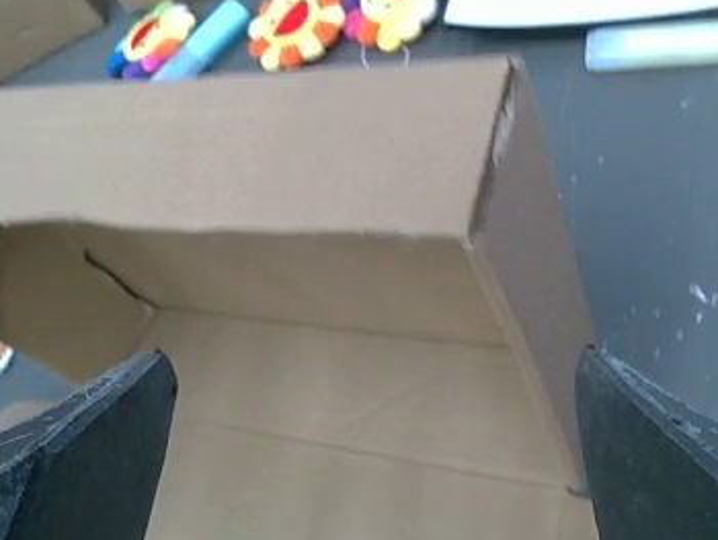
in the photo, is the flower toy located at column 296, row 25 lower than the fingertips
no
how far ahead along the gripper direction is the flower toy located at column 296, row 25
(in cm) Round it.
35 cm
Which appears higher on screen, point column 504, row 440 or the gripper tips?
the gripper tips
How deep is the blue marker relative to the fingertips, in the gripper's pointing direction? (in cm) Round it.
38 cm
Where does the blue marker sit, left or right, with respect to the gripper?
left
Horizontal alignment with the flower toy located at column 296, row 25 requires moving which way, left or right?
left
